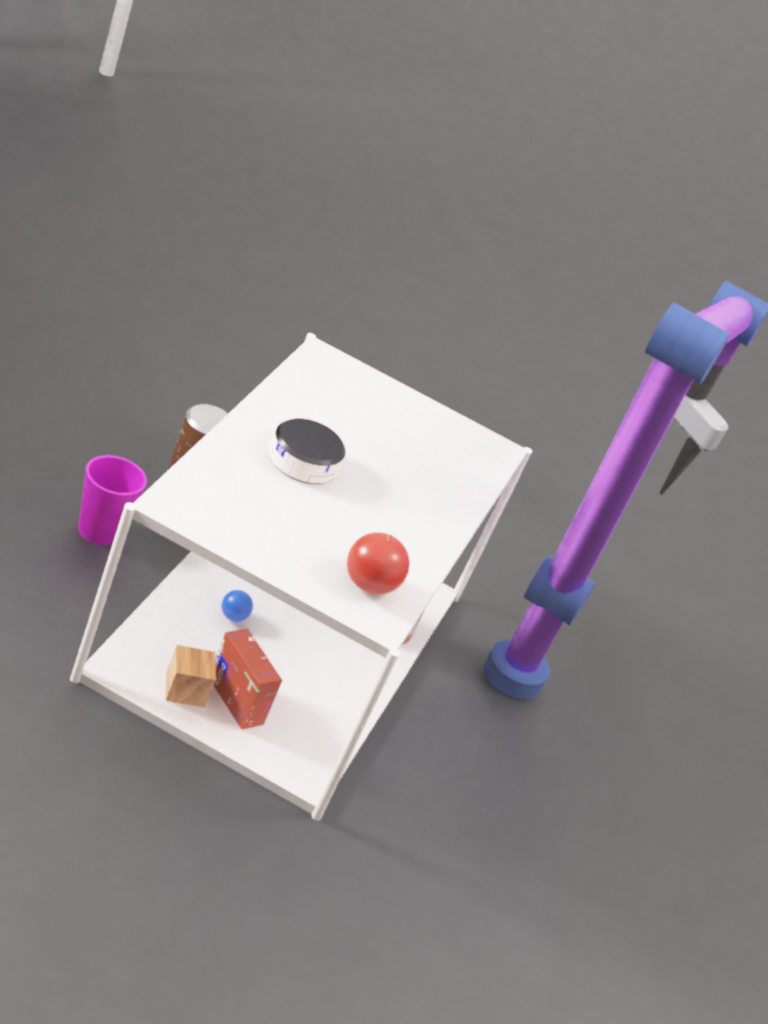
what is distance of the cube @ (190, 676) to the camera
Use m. 1.80
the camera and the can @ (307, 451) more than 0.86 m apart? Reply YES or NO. YES
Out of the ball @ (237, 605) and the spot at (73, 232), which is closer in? ball @ (237, 605)
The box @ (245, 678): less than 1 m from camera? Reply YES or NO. NO
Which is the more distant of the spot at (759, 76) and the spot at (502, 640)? spot at (759, 76)
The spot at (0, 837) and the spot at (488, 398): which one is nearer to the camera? spot at (0, 837)
